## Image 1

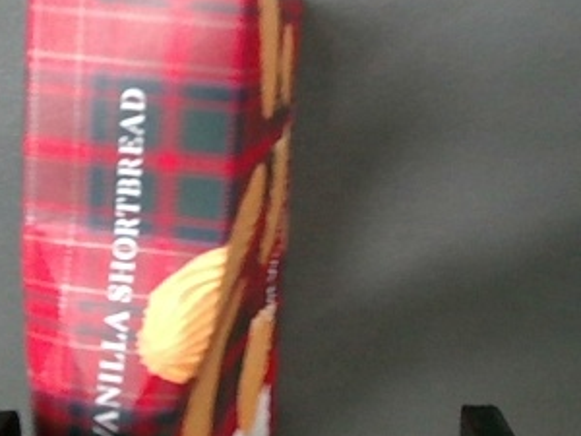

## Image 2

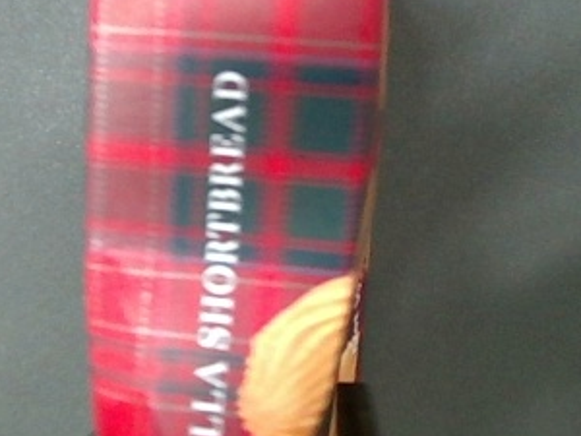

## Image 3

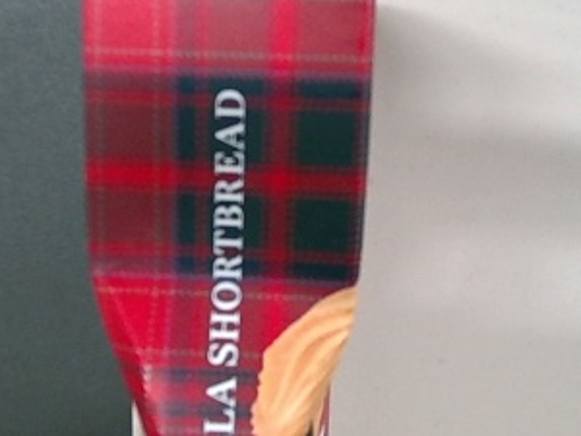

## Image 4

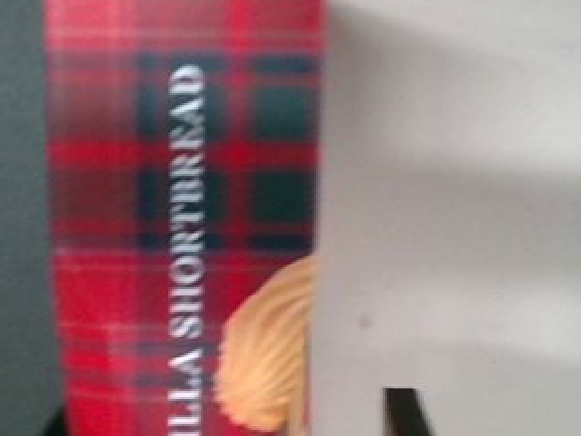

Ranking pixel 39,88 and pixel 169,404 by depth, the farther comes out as pixel 39,88.
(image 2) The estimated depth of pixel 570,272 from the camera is 20.4 centimeters.
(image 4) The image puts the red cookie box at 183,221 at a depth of 10.8 centimeters.
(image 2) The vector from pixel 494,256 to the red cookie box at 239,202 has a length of 12.1 centimeters.
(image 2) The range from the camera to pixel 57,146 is 21.3 centimeters.
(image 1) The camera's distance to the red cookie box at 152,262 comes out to 13.6 centimeters.
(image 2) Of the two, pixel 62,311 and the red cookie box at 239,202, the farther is pixel 62,311.
